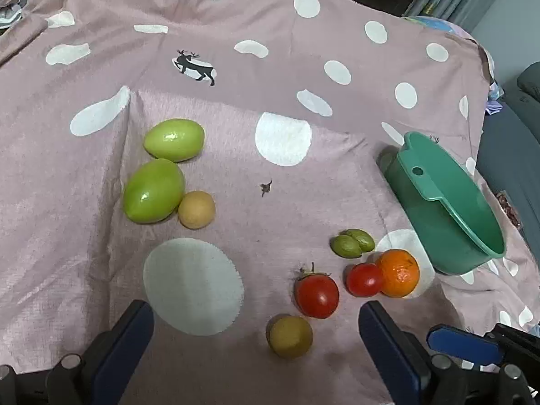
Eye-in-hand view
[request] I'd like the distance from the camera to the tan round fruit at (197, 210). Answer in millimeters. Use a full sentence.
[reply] The tan round fruit at (197, 210) is at a depth of 185 millimeters.
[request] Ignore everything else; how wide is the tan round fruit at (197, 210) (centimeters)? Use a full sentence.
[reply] The physical width of the tan round fruit at (197, 210) comes out to 2.6 centimeters.
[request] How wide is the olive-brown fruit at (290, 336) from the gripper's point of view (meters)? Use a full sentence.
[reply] The olive-brown fruit at (290, 336) measures 0.029 meters across.
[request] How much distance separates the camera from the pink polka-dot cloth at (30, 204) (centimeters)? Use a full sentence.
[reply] The pink polka-dot cloth at (30, 204) lies at roughly 14.6 centimeters from the camera.
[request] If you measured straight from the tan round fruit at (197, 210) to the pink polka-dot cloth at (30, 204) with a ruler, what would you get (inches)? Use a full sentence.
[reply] The pink polka-dot cloth at (30, 204) lies at a distance from the tan round fruit at (197, 210) of about 4.9 inches.
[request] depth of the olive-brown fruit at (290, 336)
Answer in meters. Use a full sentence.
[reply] The olive-brown fruit at (290, 336) has a depth from the camera of 0.156 meters.
